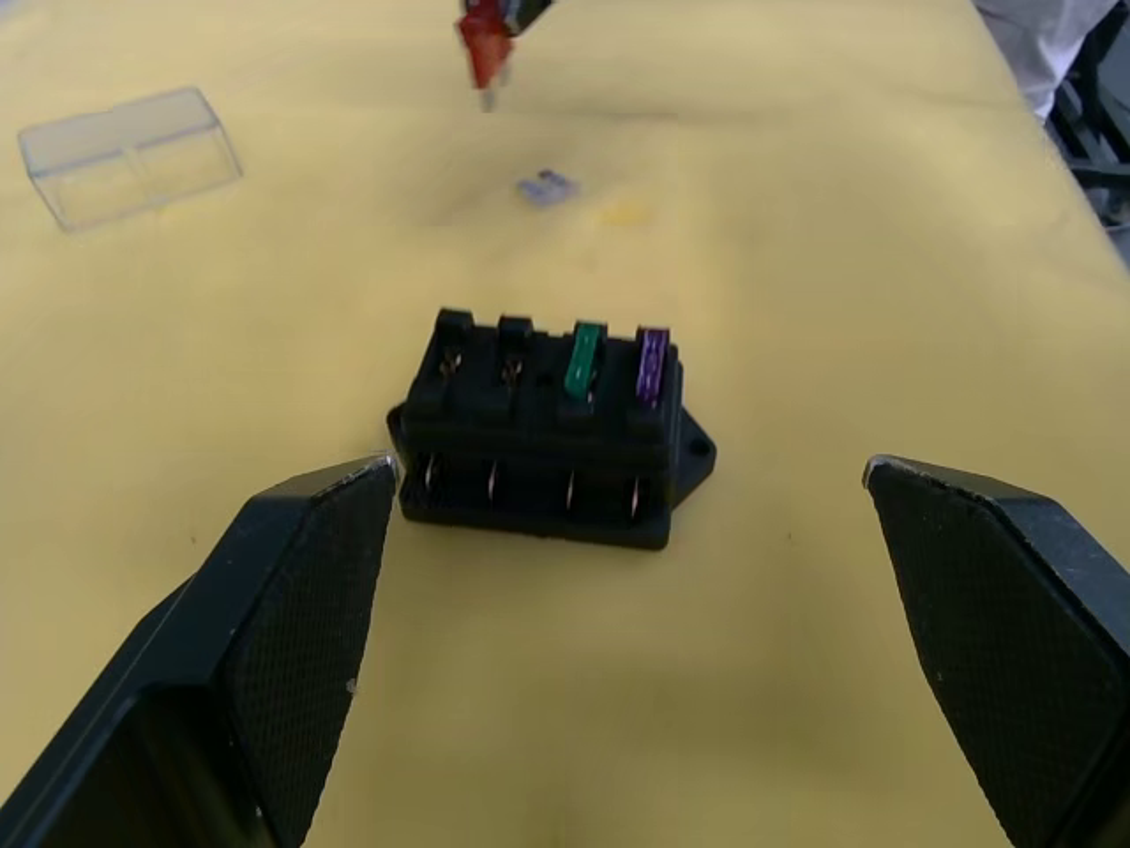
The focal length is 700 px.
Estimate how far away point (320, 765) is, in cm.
7.2
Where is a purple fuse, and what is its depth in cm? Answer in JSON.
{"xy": [654, 345], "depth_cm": 14.6}
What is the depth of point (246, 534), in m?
0.068
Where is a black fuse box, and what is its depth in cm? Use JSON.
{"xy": [504, 440], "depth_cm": 14.6}
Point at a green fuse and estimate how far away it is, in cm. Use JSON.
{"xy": [587, 336], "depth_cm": 15.0}
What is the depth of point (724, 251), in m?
0.222
